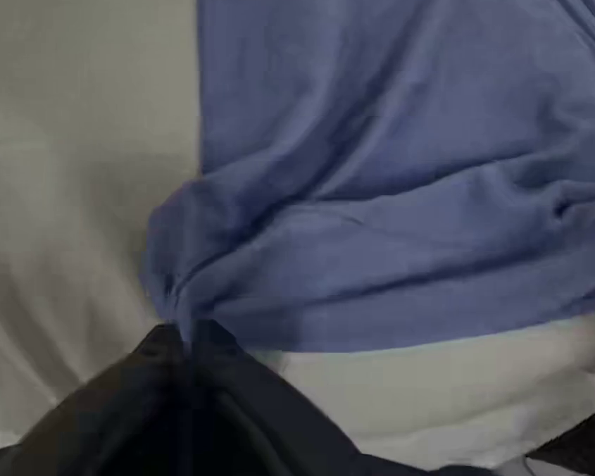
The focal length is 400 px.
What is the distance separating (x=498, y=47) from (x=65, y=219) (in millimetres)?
288

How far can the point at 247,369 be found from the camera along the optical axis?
9.2cm

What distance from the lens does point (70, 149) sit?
137mm

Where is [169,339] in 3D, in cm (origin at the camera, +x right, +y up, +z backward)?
(-3.3, -2.8, -10.1)

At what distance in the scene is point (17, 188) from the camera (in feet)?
0.413

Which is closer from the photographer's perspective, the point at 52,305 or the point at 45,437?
the point at 45,437

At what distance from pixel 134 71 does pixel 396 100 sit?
12.9 centimetres

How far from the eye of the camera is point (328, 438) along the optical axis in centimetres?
7.2

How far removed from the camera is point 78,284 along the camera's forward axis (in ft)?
0.420

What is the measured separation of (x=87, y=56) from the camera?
152 mm

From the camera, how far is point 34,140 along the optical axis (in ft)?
0.436

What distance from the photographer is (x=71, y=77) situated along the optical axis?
0.146 metres

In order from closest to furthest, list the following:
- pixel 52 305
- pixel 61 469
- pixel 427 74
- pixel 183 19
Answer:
pixel 61 469, pixel 52 305, pixel 183 19, pixel 427 74

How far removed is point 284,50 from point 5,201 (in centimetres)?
14.7

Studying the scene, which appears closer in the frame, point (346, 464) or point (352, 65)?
point (346, 464)

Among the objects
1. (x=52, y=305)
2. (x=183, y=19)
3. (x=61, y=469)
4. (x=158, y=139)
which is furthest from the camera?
(x=183, y=19)

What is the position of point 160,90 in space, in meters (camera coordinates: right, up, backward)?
(-0.059, 0.065, -0.159)

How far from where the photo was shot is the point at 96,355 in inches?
4.92

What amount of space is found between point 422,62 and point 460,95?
0.029 m

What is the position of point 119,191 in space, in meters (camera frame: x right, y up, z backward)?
(-0.067, 0.017, -0.141)

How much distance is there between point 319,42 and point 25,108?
0.480 ft

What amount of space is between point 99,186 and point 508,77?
0.847ft

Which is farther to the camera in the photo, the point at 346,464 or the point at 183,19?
the point at 183,19
